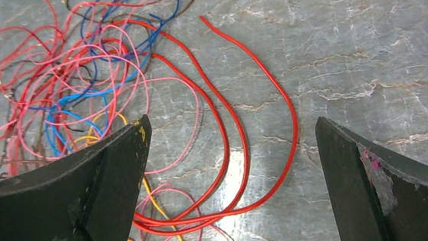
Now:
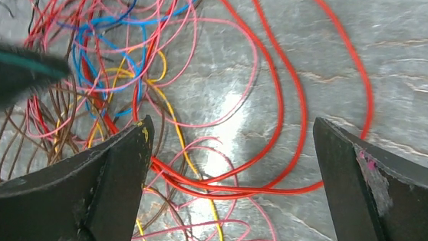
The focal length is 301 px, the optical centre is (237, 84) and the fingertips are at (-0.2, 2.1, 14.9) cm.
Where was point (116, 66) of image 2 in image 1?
[85, 134]
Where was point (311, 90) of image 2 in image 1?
[247, 119]
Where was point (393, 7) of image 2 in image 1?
[297, 38]
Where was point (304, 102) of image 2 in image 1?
[243, 130]
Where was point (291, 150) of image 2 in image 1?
[240, 173]
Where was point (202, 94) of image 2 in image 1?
[160, 143]
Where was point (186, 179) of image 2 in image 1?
[156, 221]
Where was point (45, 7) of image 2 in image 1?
[21, 97]
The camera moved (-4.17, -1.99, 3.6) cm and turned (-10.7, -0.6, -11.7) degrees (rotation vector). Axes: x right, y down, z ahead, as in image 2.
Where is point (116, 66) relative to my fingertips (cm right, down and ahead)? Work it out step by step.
In image 1: (85, 134)
Lens distortion: small
Corrected for the turn = (85, 134) rotated by (10.7, 0.6, 11.7) degrees = (88, 46)
Disparity in x = 88 - 116 = -28 px
Pixels from centre = 88 - 237 = -149 px
Depth = (focal length · move right - pixels from centre · move ahead) / disparity = (301 · (-4.17) - (-149) · 3.6) / (-28) = (-1255.17 - (-536.4)) / (-28) = -718.77 / (-28) = 25.7 cm
Right of the camera = (x - centre x) · depth / focal length = (116 - 237) · 25.7 / 301 = -10.3 cm
Down from the camera = (y - centre y) · depth / focal length = (66 - 84) · 25.7 / 301 = -1.5 cm
From the fingertips = (right, down, depth) - fingertips = (-10.3, -1.5, 25.7) - (-0.2, 2.1, 14.9) = (-10.1, -3.6, 10.8) cm
Between the fingers? no
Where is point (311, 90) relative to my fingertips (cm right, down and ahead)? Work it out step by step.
In image 1: (247, 119)
Lens distortion: small
Corrected for the turn = (247, 119) rotated by (10.7, 0.6, 11.7) degrees = (249, 65)
Disparity in x = 249 - 311 = -62 px
Pixels from centre = 249 - 237 = 12 px
Depth = (focal length · move right - pixels from centre · move ahead) / disparity = (301 · (-4.17) - 12 · 3.6) / (-62) = (-1255.17 - 43.2) / (-62) = -1298.37 / (-62) = 20.9 cm
Right of the camera = (x - centre x) · depth / focal length = (311 - 237) · 20.9 / 301 = 5.1 cm
Down from the camera = (y - centre y) · depth / focal length = (90 - 84) · 20.9 / 301 = 0.4 cm
From the fingertips = (right, down, depth) - fingertips = (5.1, 0.4, 20.9) - (-0.2, 2.1, 14.9) = (5.3, -1.7, 6.0) cm
Between the fingers? no
